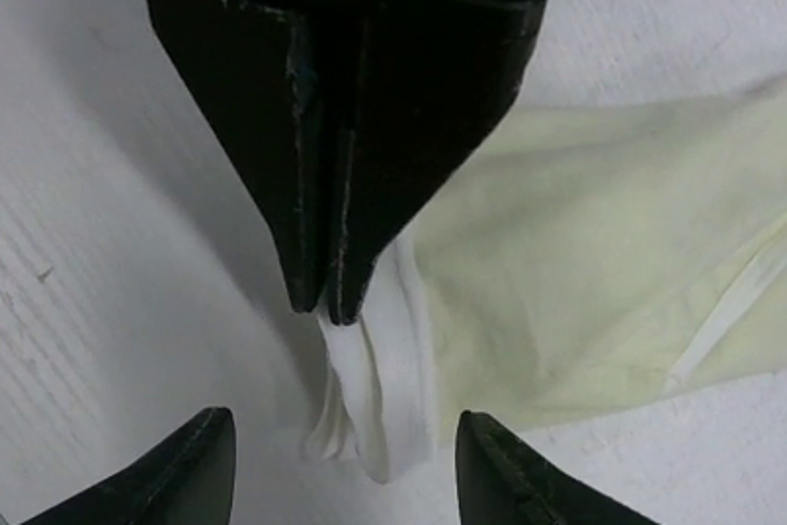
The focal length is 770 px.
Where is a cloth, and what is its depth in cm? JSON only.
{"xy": [616, 260], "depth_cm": 19.3}
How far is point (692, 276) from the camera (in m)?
0.20
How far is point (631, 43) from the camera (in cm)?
21.1
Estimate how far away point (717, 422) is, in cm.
23.7
